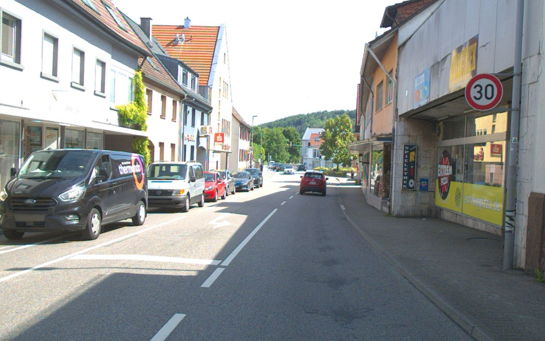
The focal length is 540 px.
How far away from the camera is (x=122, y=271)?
26.7ft

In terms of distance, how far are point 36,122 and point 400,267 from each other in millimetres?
12665

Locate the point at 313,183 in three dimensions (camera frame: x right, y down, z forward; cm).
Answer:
(283, 84, 3769)

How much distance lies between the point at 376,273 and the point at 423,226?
26.0 feet

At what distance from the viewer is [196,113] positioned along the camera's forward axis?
134ft

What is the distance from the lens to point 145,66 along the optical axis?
28.1 m

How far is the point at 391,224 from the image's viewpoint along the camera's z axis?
1743cm

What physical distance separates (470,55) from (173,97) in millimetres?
24463

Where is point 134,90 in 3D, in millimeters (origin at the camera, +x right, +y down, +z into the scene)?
(-6808, -3786, 26983)

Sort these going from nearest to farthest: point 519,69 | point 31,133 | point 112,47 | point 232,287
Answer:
point 232,287 → point 519,69 → point 31,133 → point 112,47

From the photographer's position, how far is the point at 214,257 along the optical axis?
9.87 meters

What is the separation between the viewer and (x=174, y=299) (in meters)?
6.70

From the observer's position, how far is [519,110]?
9203 mm

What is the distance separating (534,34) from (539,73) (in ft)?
2.22

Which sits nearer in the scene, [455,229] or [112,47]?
[455,229]

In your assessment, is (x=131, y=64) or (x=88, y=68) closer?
(x=88, y=68)

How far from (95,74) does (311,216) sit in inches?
415

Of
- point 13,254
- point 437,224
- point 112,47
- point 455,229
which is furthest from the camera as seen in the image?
point 112,47

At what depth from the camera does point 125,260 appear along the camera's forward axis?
29.5 ft

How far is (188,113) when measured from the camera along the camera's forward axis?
38371 millimetres

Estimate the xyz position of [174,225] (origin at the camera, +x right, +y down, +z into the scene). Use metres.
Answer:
(-2.70, 1.46, 15.01)

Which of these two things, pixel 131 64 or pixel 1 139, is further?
pixel 131 64

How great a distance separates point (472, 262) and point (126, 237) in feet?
24.8
